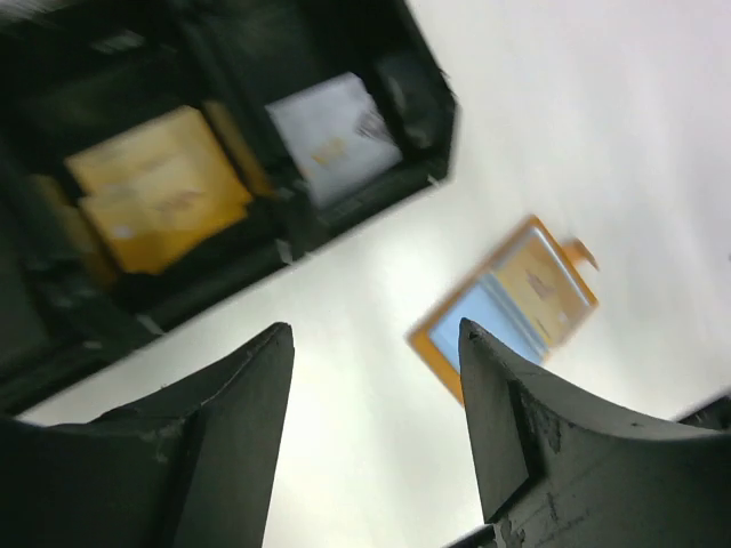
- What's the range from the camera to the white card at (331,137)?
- 32.8 cm
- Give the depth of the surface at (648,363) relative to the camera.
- 43.0 cm
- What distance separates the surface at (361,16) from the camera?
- 30.1 cm
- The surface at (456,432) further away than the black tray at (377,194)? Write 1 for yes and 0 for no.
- 1
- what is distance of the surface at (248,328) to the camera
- 31.6 cm
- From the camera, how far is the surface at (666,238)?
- 43.8 cm
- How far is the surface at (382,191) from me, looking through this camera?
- 30.2 cm
